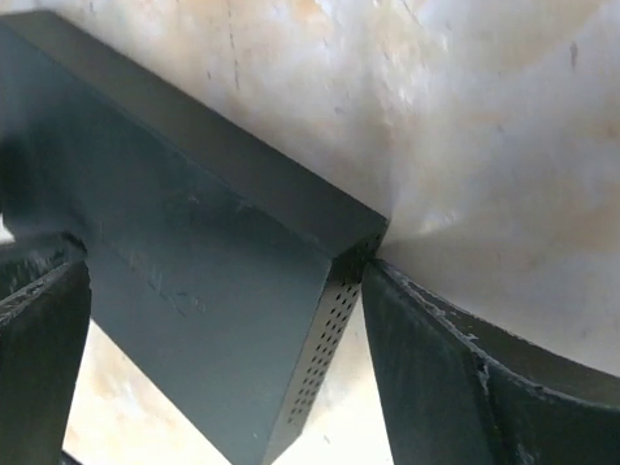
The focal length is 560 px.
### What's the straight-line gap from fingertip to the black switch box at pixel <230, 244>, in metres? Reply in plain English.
The gap between the jaw tips and the black switch box at pixel <230, 244> is about 0.007 metres.

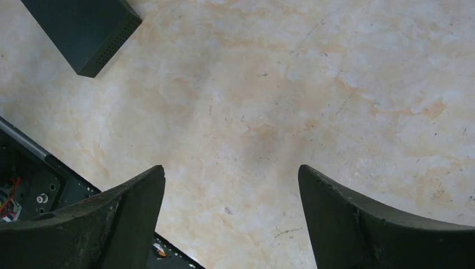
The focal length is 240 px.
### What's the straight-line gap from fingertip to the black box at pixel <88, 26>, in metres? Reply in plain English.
The gap between the jaw tips and the black box at pixel <88, 26> is about 0.263 metres.

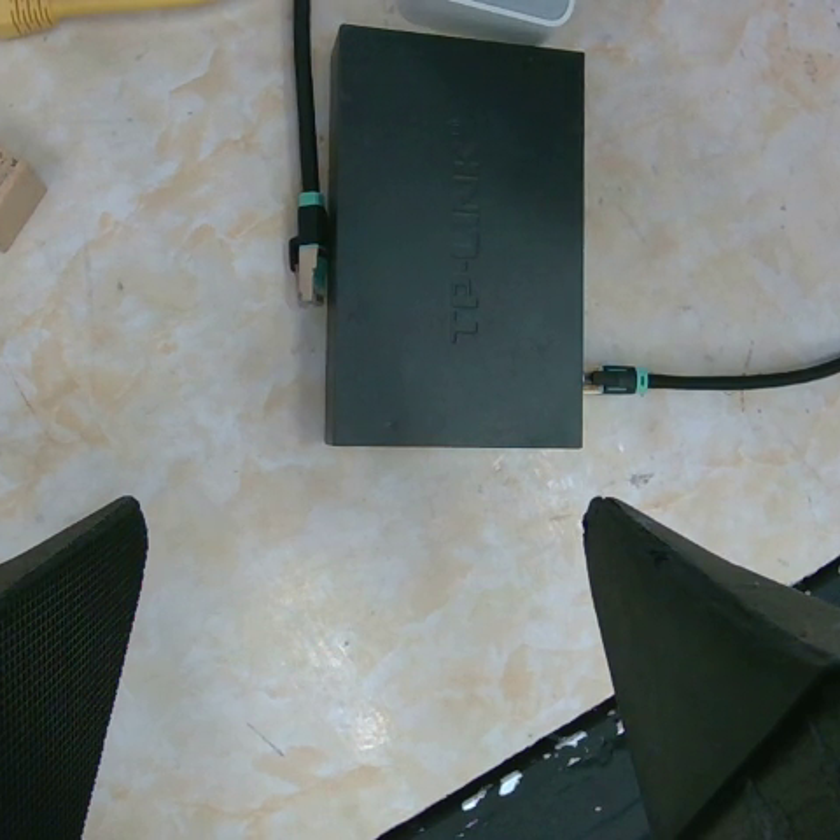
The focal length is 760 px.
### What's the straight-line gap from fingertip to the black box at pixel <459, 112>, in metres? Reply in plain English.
The gap between the jaw tips and the black box at pixel <459, 112> is about 0.200 metres.

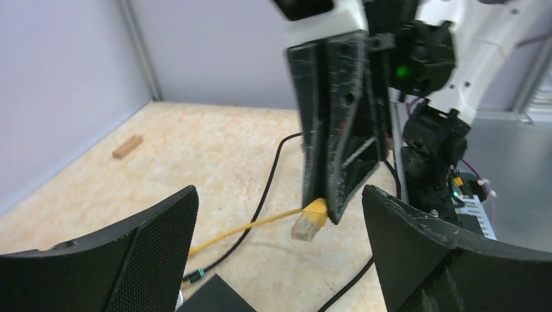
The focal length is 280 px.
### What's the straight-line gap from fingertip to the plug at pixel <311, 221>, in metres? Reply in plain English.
The gap between the jaw tips and the plug at pixel <311, 221> is about 0.025 metres.

